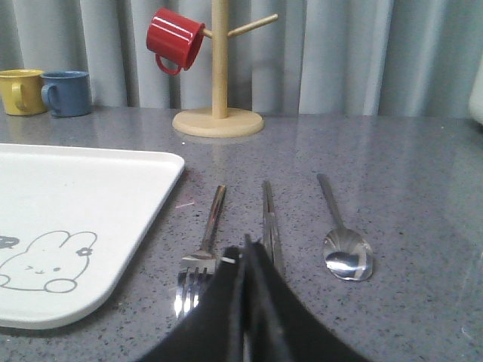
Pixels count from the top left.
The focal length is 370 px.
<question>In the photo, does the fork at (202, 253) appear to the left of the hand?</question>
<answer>yep</answer>
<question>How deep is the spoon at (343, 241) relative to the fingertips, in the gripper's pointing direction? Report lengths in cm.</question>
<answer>16</answer>
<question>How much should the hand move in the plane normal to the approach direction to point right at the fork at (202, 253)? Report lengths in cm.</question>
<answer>3 to the left, 8 down</answer>
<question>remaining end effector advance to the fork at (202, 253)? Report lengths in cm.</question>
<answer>14</answer>
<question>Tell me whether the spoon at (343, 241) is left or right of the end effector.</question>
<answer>right</answer>
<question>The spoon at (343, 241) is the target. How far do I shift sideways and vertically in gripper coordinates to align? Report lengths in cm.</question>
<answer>8 to the right, 9 down</answer>
